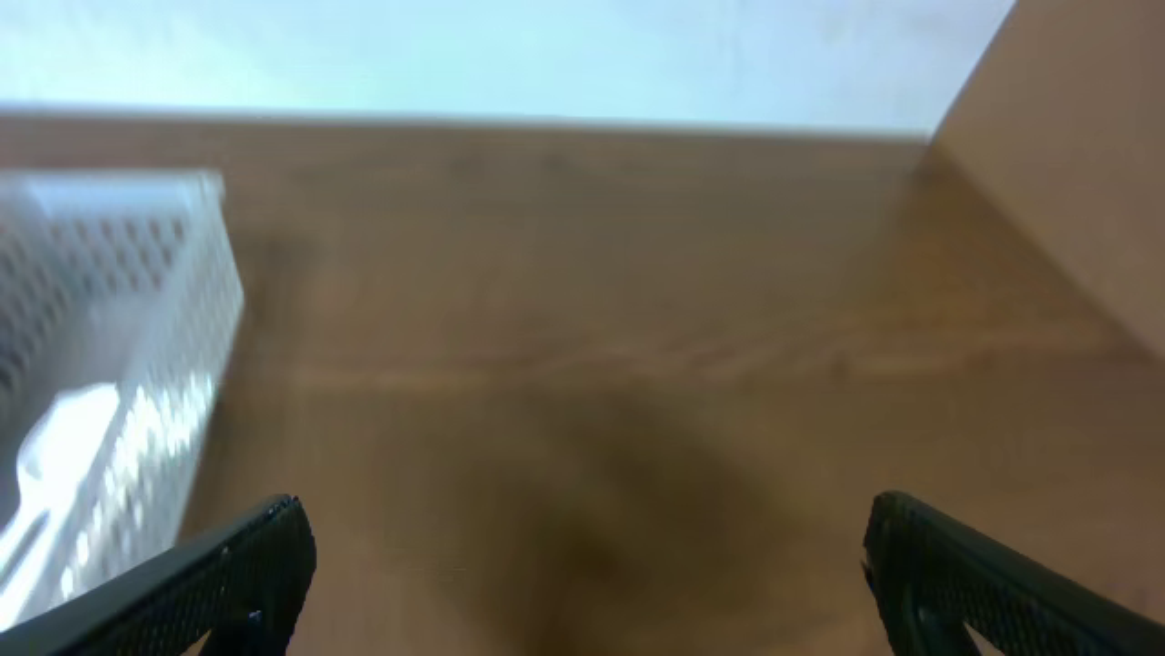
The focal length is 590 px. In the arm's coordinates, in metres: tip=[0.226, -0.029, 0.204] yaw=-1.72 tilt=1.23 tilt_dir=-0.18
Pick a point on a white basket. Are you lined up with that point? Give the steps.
White basket: at (119, 276)
Spot straight below the gripper: below the image
Gap right in the image ≈ -0.288 m
Gap up in the image ≈ 0.252 m
Image right, in the arm's axes = (cos(yaw), sin(yaw)) = (cos(-1.72), sin(-1.72)) = (-0.149, -0.989)
Image up, in the arm's axes = (-sin(yaw), cos(yaw)) = (0.989, -0.149)
Move = gap right × image right + gap up × image up = -0.288 × (-0.149, -0.989) + 0.252 × (0.989, -0.149) = (0.292, 0.247) m
Goal = tip + move = (0.226, -0.029) + (0.292, 0.247) = (0.518, 0.218) m
Length of the move = √(0.292² + 0.247²) = 0.382 m
Lined up (within 0.02 m)? 0.382 ≥ 0.02, so no
